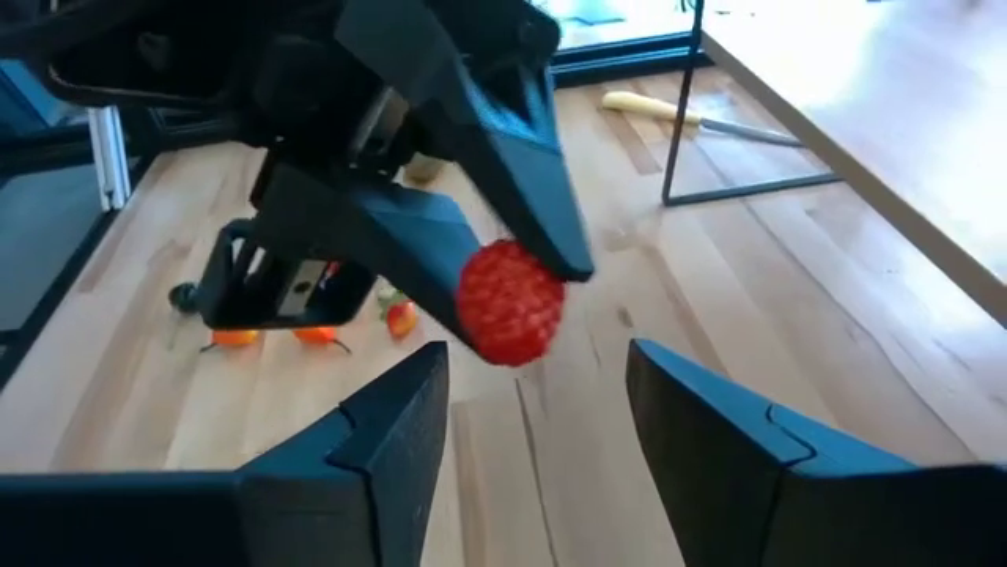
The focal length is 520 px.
I'm curious how wide the berry is. 2.2 centimeters
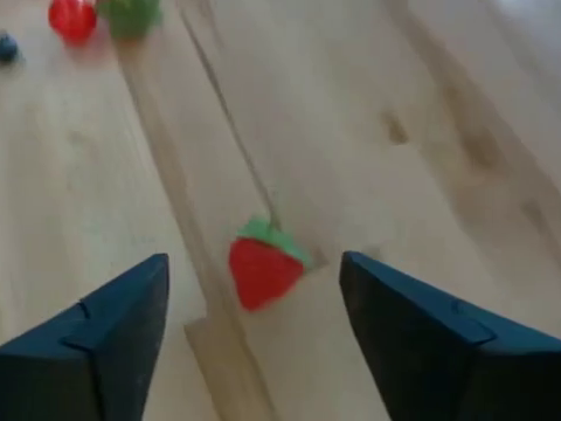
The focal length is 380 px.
I'm curious how wide the strawberry is. 3.5 centimeters
